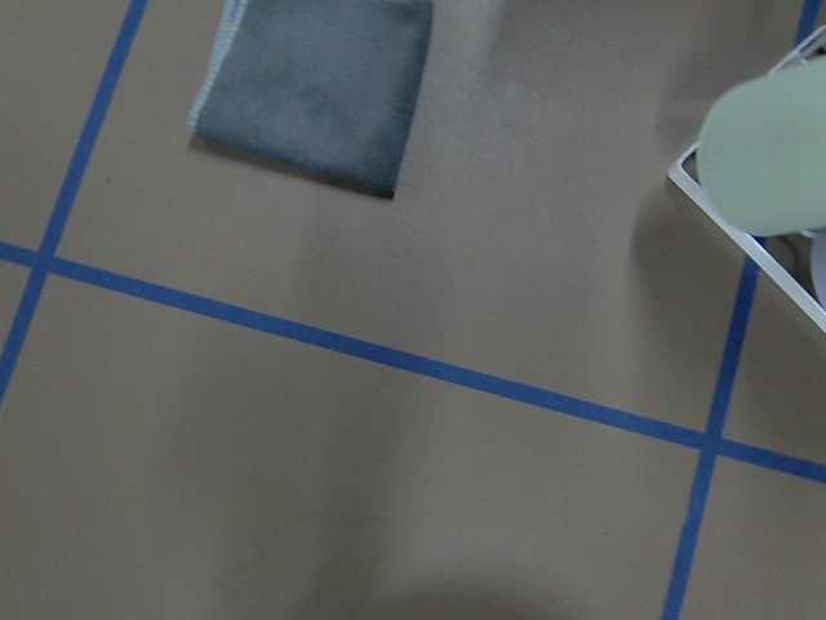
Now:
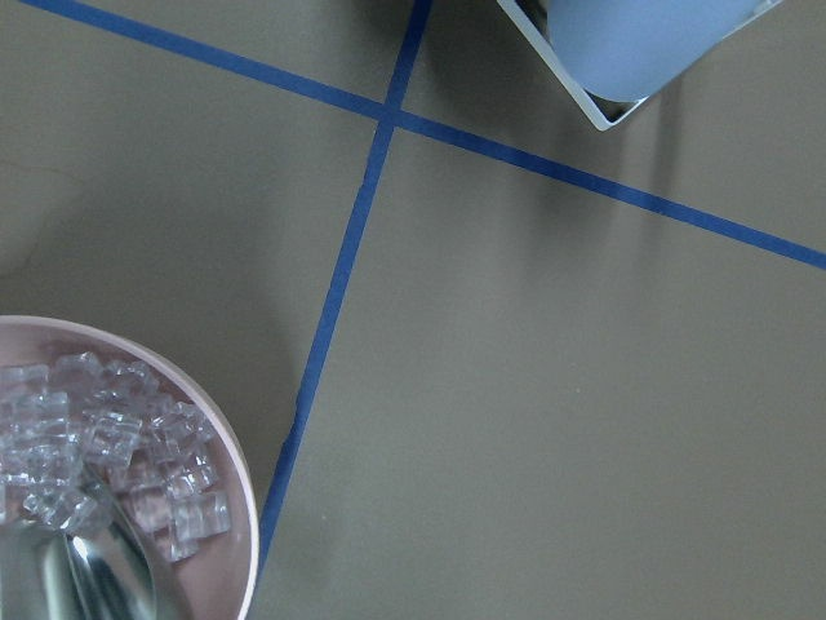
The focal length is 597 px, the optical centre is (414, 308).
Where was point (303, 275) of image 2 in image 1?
out of view
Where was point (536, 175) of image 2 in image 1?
out of view
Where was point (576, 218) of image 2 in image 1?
out of view
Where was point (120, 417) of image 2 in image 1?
out of view
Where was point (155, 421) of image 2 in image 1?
out of view
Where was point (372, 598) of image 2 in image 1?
out of view
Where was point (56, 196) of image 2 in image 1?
[378, 549]
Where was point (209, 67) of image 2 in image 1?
[527, 408]
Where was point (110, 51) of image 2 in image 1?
[431, 397]
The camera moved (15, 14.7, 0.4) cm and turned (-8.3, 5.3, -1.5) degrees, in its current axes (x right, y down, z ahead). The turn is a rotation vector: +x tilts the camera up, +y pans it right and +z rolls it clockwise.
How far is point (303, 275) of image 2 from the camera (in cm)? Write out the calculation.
Same point in image 1: out of view, so can't triangulate
Estimated depth ≈ 35.8 cm
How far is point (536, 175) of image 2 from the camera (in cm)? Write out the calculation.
Same point in image 1: out of view, so can't triangulate
Estimated depth ≈ 37.1 cm
